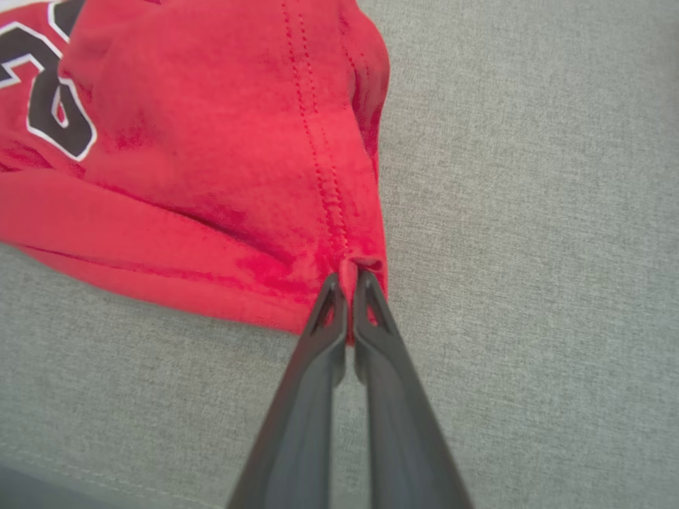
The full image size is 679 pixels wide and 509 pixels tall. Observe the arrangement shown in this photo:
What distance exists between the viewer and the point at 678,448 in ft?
0.485

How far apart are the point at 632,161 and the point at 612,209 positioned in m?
0.034

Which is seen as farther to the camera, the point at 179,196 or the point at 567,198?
the point at 567,198

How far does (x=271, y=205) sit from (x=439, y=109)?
0.123 m

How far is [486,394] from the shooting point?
5.98 inches

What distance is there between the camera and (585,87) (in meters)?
0.199

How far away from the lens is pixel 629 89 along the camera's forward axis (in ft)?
0.658

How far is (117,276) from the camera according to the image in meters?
0.136

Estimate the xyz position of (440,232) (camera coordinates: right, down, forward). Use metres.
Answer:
(0.048, -0.011, 0.168)

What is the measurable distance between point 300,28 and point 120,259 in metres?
0.108

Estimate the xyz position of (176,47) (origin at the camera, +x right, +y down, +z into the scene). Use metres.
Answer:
(-0.053, -0.068, 0.112)

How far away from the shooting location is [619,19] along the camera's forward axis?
22.4 cm

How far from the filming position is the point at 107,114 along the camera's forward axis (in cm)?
13.1

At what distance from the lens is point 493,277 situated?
16.3 cm

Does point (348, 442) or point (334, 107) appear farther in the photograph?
point (348, 442)

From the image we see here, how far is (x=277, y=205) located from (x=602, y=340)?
0.156 m

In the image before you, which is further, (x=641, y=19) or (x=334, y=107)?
(x=641, y=19)

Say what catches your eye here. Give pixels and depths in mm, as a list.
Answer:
- garment (202, 162): 114 mm
